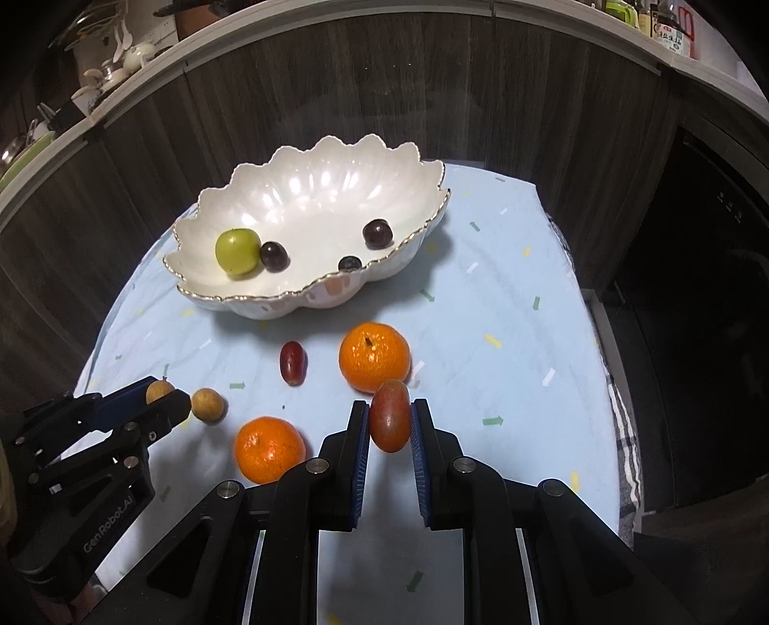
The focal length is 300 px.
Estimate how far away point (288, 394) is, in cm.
20.3
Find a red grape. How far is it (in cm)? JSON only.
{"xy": [292, 363], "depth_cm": 20.5}
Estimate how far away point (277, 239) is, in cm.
30.4
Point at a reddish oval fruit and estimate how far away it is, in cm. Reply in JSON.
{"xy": [390, 422], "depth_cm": 10.7}
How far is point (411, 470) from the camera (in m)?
0.17
